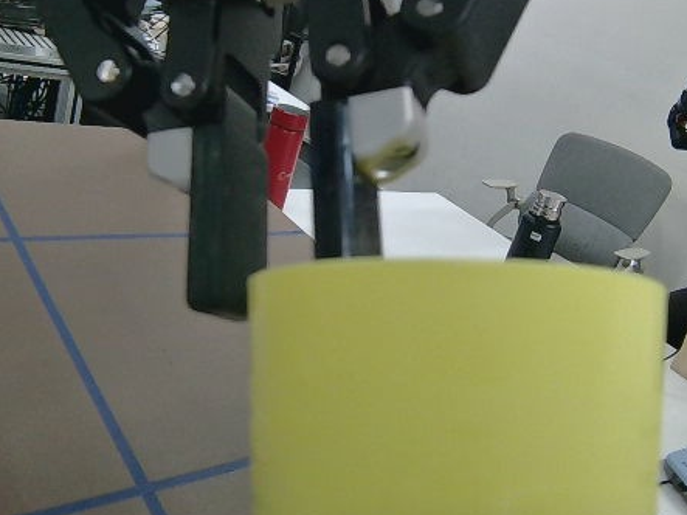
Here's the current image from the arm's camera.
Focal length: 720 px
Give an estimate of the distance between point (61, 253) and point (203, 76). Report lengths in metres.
0.730m

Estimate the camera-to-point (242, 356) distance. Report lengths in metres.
0.752m

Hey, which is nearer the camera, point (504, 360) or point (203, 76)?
point (504, 360)

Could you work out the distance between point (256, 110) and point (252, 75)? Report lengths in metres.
0.009m

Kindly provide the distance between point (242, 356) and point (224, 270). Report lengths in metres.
0.601m

